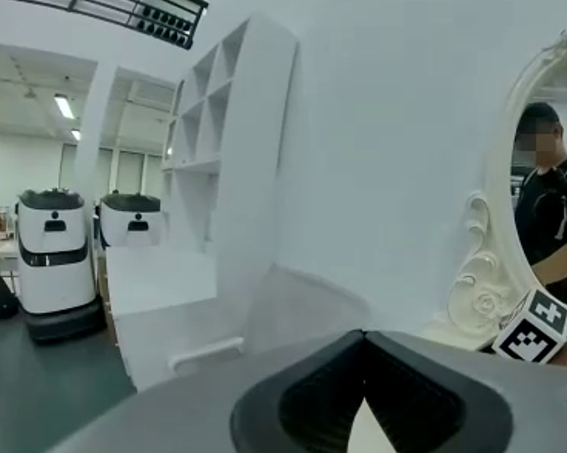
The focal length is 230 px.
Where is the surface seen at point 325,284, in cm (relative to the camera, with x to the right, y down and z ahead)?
(12.7, 18.3, 71.1)

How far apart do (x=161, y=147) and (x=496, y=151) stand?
7056 millimetres

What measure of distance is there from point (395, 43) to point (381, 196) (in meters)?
0.517

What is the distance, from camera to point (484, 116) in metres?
0.383

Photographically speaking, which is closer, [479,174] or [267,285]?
[479,174]

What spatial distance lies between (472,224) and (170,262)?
1342 millimetres

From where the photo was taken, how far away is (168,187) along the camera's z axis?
150.2 centimetres

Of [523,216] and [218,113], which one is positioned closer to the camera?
[523,216]

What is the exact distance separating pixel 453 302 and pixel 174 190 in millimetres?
1453

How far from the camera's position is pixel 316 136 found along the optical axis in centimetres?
81.8

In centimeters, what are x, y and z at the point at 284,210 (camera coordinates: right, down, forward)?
(0.2, -6.5, 94.7)

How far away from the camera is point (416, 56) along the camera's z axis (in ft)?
1.684

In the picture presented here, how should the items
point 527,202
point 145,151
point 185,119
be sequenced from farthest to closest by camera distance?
1. point 145,151
2. point 185,119
3. point 527,202

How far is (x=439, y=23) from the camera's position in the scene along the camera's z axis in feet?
1.467

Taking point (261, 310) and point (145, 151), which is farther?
point (145, 151)

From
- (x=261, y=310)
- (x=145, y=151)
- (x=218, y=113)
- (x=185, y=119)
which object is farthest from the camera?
(x=145, y=151)

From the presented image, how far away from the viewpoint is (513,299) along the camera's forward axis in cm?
30.1

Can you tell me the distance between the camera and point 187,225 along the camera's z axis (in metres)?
1.440

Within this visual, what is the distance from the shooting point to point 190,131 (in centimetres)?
136.1

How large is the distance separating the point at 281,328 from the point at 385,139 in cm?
70.1

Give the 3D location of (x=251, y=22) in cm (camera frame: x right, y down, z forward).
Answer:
(-18.3, -81.5, 78.9)

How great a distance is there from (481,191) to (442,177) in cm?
12.9

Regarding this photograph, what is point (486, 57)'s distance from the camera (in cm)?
36.0
